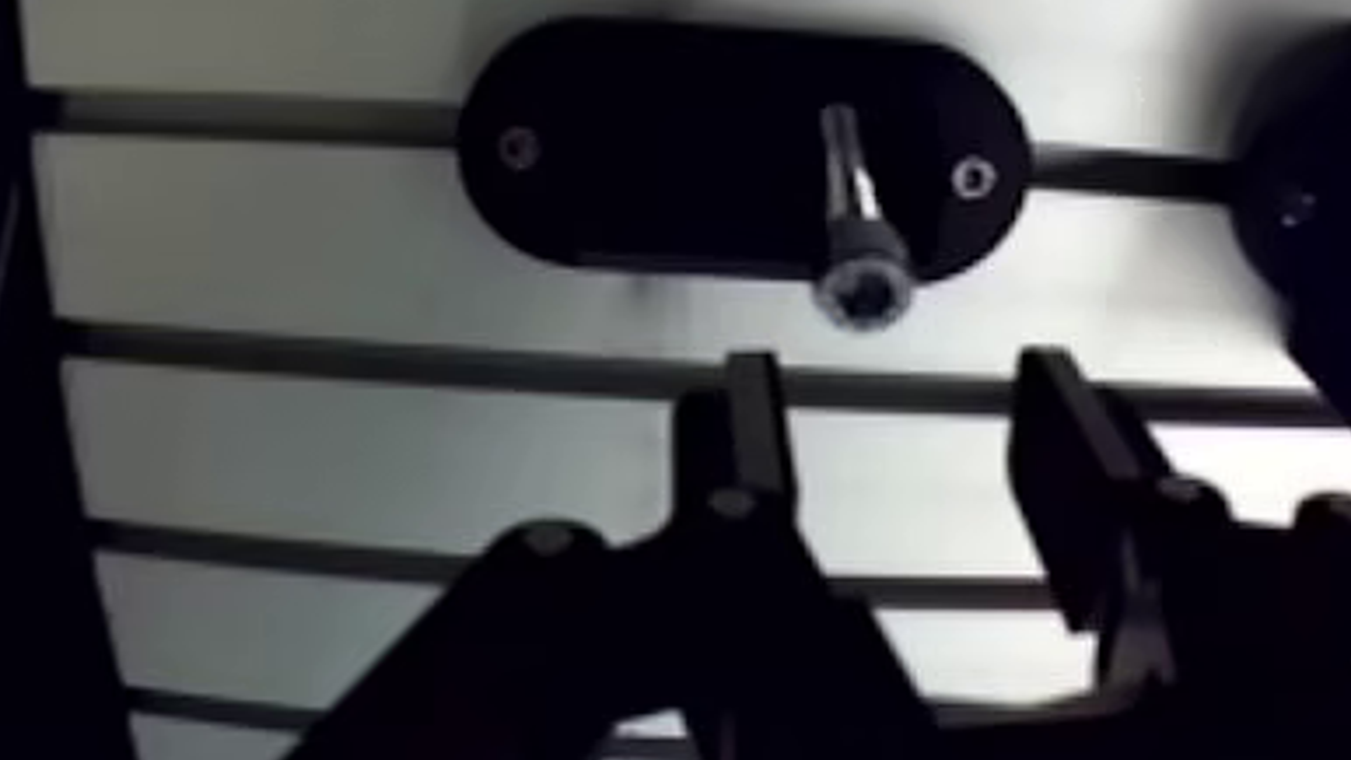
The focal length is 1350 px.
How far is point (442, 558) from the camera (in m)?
0.290
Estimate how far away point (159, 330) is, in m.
0.269
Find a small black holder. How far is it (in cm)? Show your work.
Location: (708, 152)
Endpoints: (461, 150), (1023, 195)
Size in pixels = √((1023 − 461)² + (195 − 150)²) = 564 px
True size ≈ 10.2 cm
Depth = focal length × true size / size in pixels = 1350 × 10.2 / 564 = 24.4 cm
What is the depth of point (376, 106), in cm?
25.2
